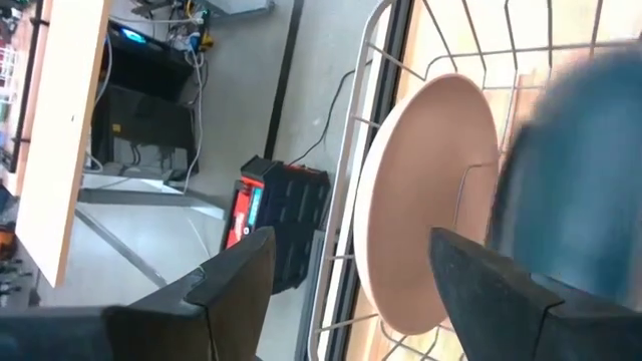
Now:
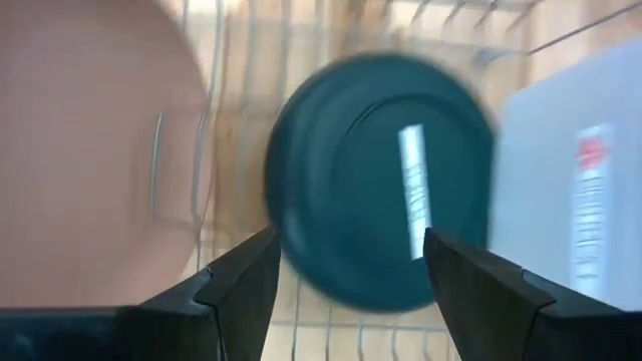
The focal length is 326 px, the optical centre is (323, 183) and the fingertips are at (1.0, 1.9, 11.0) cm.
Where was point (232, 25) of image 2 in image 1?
[522, 88]
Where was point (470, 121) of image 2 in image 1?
out of view
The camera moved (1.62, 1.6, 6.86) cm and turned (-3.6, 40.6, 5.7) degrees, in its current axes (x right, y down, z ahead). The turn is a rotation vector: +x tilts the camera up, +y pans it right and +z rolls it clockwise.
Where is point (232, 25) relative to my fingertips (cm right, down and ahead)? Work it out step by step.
Same point in image 1: (522, 88)
Lens distortion: small
With the camera's turn undone = (522, 88) rotated by (3.6, -40.6, -5.7) degrees = (262, 72)
Shift in y = 72 - 25 = 47 px
Pixels from centre = 72 - 183 = -111 px
Depth = (focal length * move down - pixels from centre * move ahead) / shift = (326 * 1.6 - (-111) * 6.86) / 47 = (521.6 - (-761.46)) / 47 = 1283.06 / 47 = 27.3 cm
Right of the camera ≈ -7.7 cm
Down from the camera ≈ -13.3 cm
From the fingertips = (right, down, depth) - fingertips = (-7.7, -13.3, 27.3) - (1.0, 1.9, 11.0) = (-8.7, -15.2, 16.3) cm
Between the fingers? no
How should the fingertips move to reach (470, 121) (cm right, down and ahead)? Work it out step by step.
Same point in image 1: out of view, so can't triangulate
Depth ≈ 23.2 cm
Right of the camera = (x - centre x) * depth / focal length = (470 - 323) * 23.2 / 326 = 10.5 cm
Down from the camera = (y - centre y) * depth / focal length = (121 - 183) * 23.2 / 326 = -4.4 cm
From the fingertips = (right, down, depth) - fingertips = (10.5, -4.4, 23.2) - (1.0, 1.9, 11.0) = (9.5, -6.3, 12.2) cm
Between the fingers? no
